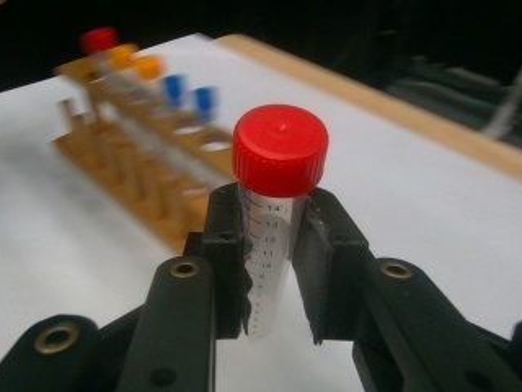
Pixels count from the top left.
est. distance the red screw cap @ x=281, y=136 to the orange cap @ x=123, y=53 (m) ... 0.241
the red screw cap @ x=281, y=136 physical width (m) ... 0.017
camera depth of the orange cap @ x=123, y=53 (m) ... 0.265
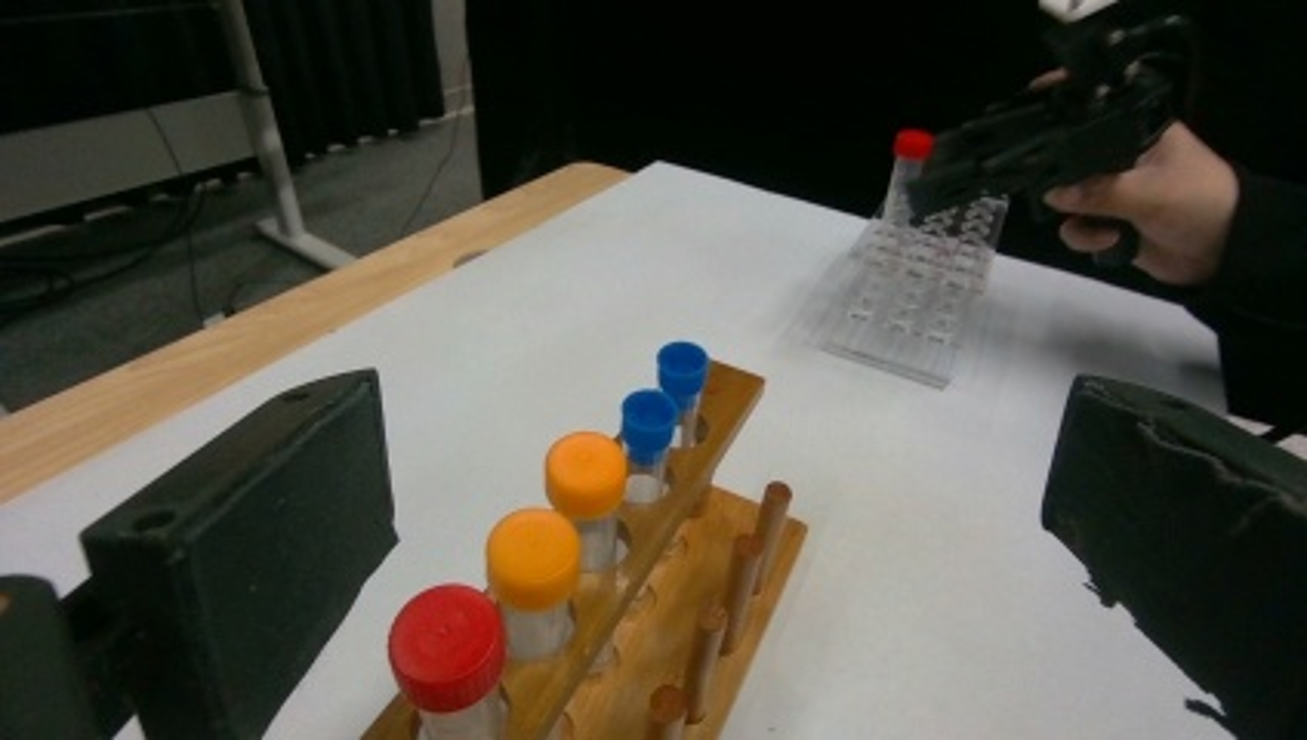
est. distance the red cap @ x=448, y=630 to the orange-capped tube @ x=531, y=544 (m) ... 0.027
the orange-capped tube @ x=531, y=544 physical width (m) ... 0.018
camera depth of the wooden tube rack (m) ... 0.261
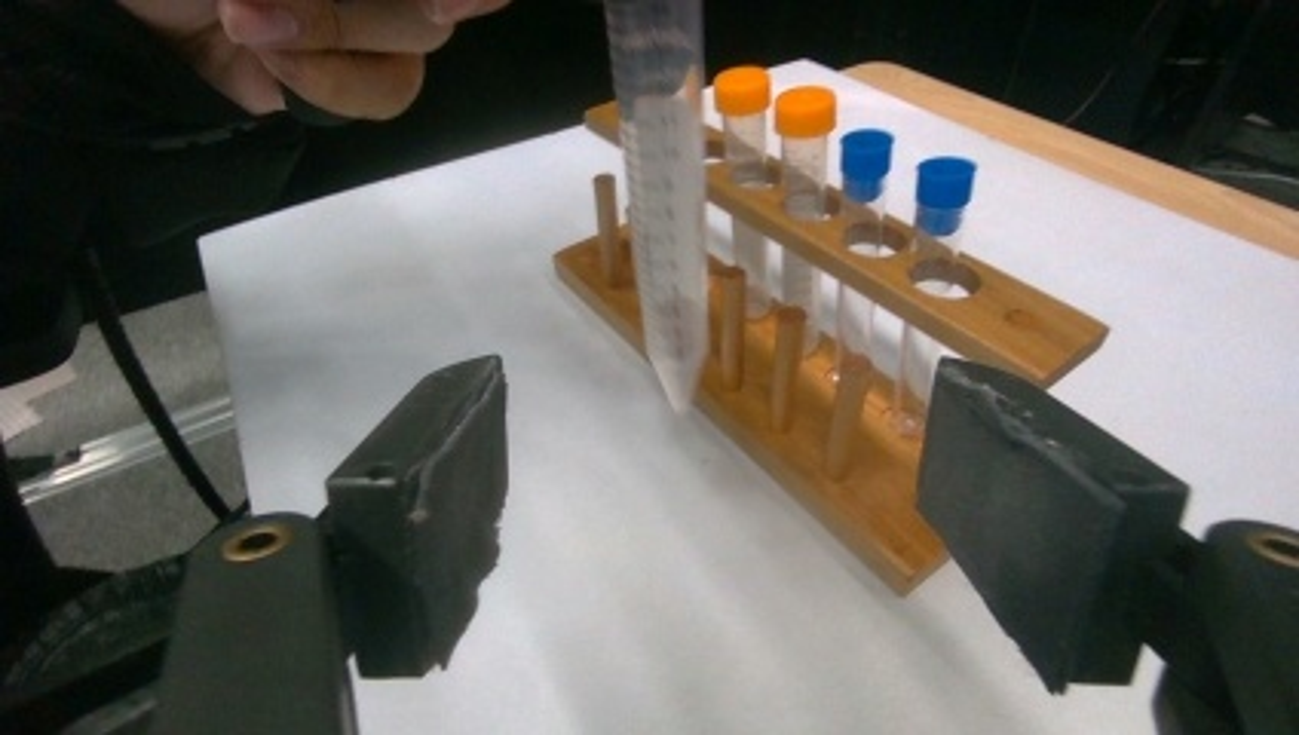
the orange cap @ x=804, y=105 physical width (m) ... 0.019
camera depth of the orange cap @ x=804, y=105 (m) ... 0.224
